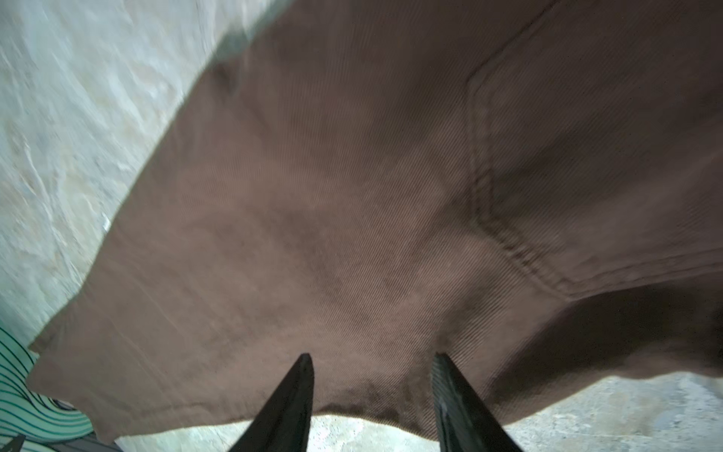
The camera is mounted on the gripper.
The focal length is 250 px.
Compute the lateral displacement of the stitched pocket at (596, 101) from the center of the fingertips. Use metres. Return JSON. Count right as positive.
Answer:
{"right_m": 0.088}
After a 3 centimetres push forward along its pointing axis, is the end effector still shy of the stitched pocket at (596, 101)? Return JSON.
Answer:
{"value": true}
